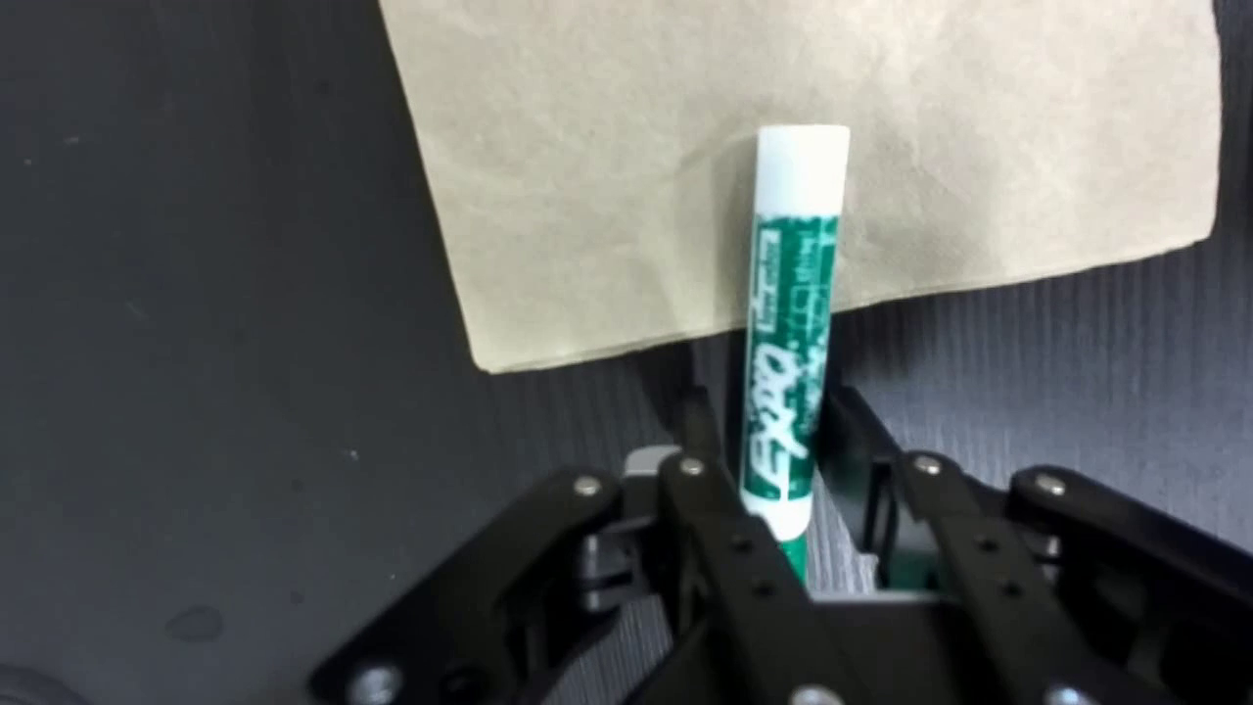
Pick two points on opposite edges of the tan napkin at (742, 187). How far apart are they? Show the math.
Physical size ≈ 16.5 cm
Edges: (430, 187), (1216, 187)
Apparent size = 1216 − 430 = 786 px
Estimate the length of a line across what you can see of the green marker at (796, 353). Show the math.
Physical size ≈ 1.7 cm
Edges: (745, 348), (826, 356)
Apparent size = √((826 − 745)² + (356 − 348)²) = 81 px
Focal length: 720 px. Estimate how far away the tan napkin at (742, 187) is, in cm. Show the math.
Depth = focal length × physical size / apparent size = 720 × 16.5 / 786 = 15.1 cm
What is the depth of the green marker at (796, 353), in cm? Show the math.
Depth = focal length × physical size / apparent size = 720 × 1.7 / 81 = 15.1 cm
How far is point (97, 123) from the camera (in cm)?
16.8
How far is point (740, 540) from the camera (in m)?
0.098
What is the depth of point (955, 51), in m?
0.145
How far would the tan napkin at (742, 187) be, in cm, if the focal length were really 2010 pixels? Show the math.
Depth = focal length × physical size / apparent size = 2010 × 16.5 / 786 = 42.2 cm
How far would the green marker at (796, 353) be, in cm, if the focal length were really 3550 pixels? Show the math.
Depth = focal length × physical size / apparent size = 3550 × 1.7 / 81 = 74.5 cm
